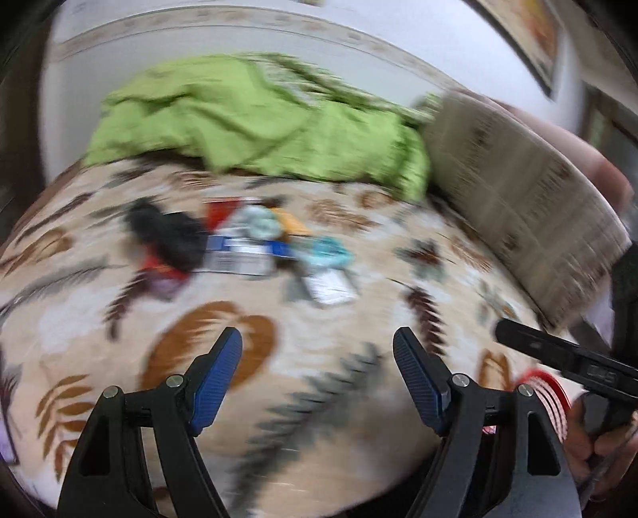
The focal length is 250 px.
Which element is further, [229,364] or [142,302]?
[142,302]

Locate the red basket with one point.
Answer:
[552,403]

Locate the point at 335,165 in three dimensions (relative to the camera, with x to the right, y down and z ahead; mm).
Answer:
(47, -278, 647)

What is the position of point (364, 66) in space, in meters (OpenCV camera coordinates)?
(0.192, -0.829, 0.758)

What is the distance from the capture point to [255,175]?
1.906 ft

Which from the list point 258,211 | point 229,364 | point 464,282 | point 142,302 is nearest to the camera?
point 229,364

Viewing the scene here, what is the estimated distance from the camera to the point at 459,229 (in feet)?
2.139

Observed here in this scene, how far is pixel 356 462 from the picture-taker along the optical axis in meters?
0.169

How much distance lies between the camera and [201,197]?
17.28 inches

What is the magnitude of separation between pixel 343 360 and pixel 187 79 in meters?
0.693

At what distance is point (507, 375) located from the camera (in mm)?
273

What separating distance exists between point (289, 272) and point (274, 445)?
23.0cm

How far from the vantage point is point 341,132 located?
2.109 ft

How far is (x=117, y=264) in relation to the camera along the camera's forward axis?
0.846 ft

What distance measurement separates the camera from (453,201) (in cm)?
71.1

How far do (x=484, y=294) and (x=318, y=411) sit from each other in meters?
0.409

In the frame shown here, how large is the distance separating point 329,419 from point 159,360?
0.173 meters

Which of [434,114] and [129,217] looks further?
[434,114]

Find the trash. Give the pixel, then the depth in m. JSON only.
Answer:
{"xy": [246, 243], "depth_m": 0.319}

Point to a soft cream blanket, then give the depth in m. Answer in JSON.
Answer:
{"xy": [342, 398], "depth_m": 0.214}
